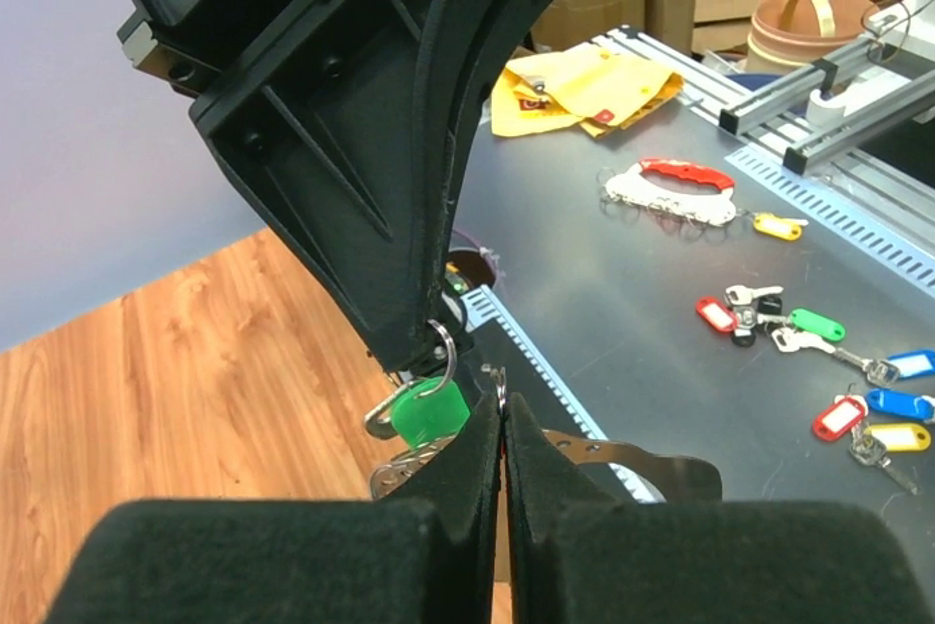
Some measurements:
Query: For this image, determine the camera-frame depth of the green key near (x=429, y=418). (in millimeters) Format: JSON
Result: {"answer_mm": 165}
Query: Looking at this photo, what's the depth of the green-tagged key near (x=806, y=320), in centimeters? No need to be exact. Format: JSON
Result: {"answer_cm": 54}
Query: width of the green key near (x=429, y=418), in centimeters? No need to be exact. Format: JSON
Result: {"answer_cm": 2}
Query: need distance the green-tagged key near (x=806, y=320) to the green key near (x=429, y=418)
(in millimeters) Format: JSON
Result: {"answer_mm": 485}
